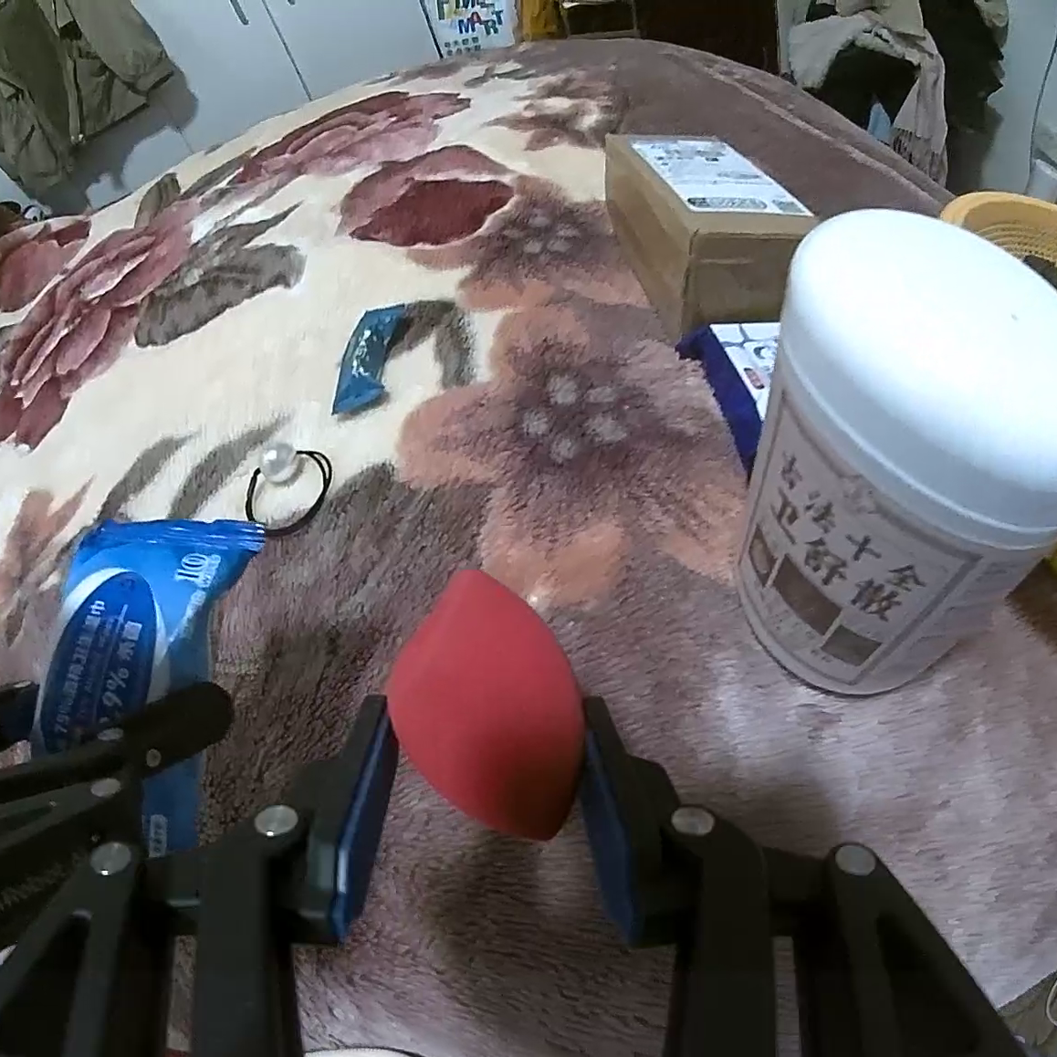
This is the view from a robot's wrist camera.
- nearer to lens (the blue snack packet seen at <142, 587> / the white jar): white jar
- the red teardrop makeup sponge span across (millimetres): 41
